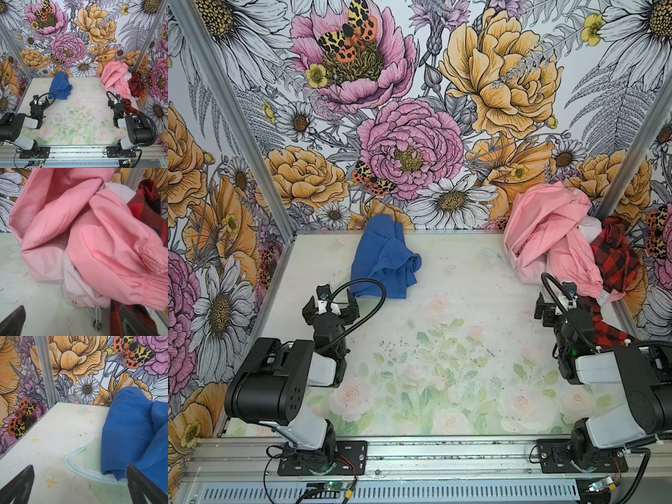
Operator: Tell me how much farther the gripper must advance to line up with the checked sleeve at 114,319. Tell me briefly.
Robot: Roughly 1.3 in.
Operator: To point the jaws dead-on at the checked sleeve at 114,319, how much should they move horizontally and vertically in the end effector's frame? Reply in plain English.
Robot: 2.8 in to the right and 2.8 in down to line up with the checked sleeve at 114,319.
